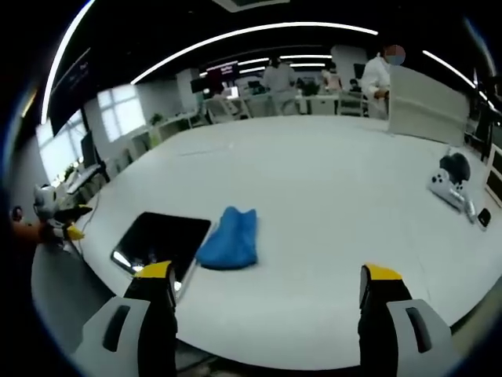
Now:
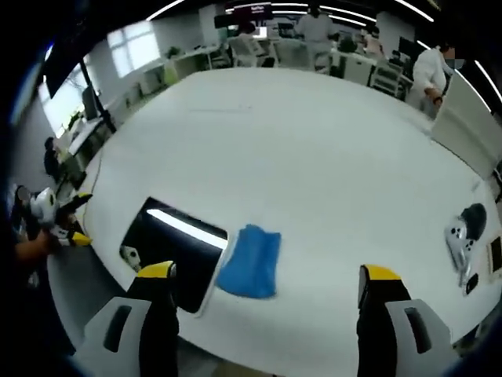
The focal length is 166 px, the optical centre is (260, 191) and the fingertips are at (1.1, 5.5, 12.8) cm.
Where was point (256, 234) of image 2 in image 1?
[233, 211]
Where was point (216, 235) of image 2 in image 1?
[201, 225]
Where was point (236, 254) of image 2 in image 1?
[216, 233]
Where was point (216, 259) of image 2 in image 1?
[198, 244]
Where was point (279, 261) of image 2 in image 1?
[259, 234]
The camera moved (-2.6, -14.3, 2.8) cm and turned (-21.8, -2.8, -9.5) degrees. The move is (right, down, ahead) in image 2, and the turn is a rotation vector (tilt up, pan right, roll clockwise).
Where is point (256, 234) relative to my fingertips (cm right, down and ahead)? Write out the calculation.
Same point in image 1: (233, 211)
Lens distortion: small
Corrected for the turn = (233, 211) rotated by (21.8, 2.8, 9.5) degrees = (243, 143)
Shift in y = 143 - 234 = -91 px
Pixels from centre = 143 - 191 = -48 px
Depth = (focal length * move down - pixels from centre * move ahead) / shift = (166 * (-14.3) - (-48) * 2.8) / (-91) = (-2373.8 - (-134.4)) / (-91) = -2239.4 / (-91) = 24.6 cm
Right of the camera ~ -0.5 cm
Down from the camera ~ 6.5 cm
From the fingertips = (right, down, depth) - fingertips = (-0.5, 6.5, 24.6) - (1.1, 5.5, 12.8) = (-1.6, 1.0, 11.8) cm
If I closed now, would that point be between the fingertips? no
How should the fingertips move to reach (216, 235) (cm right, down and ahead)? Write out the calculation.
Same point in image 1: (201, 225)
Lens distortion: small
Corrected for the turn = (201, 225) rotated by (21.8, 2.8, 9.5) degrees = (210, 152)
Shift in y = 152 - 235 = -83 px
Pixels from centre = 152 - 191 = -39 px
Depth = (focal length * move down - pixels from centre * move ahead) / shift = (166 * (-14.3) - (-39) * 2.8) / (-83) = (-2373.8 - (-109.2)) / (-83) = -2264.6 / (-83) = 27.3 cm
Right of the camera ~ -7.5 cm
Down from the camera ~ 7.5 cm
From the fingertips = (right, down, depth) - fingertips = (-7.5, 7.5, 27.3) - (1.1, 5.5, 12.8) = (-8.6, 2.0, 14.5) cm
If I closed now, would that point be between the fingertips? no
